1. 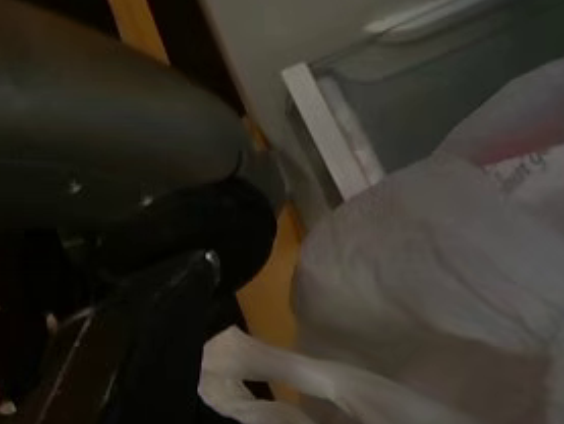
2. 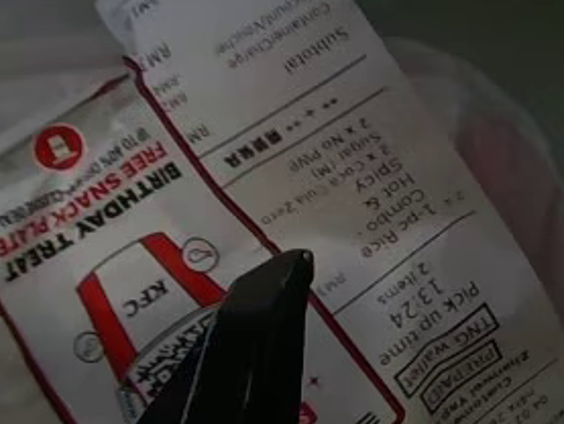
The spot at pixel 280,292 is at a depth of 9.9cm.
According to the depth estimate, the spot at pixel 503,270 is 18.1cm from the camera.
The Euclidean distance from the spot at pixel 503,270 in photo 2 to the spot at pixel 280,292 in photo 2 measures 9.6cm.
